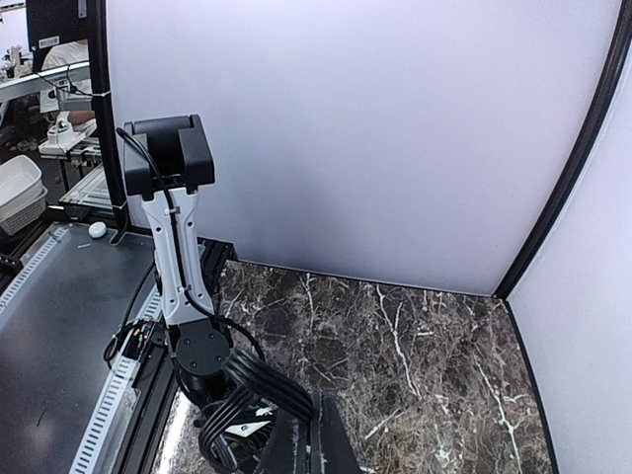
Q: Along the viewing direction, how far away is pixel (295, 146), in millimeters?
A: The depth is 639 millimeters.
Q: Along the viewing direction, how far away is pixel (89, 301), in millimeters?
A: The depth is 601 millimeters.
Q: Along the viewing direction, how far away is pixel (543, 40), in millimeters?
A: The depth is 443 millimeters.
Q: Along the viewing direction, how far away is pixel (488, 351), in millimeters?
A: The depth is 639 millimeters.
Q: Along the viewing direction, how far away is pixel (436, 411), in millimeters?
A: The depth is 525 millimeters.
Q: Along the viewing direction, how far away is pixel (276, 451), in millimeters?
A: The depth is 64 millimeters.
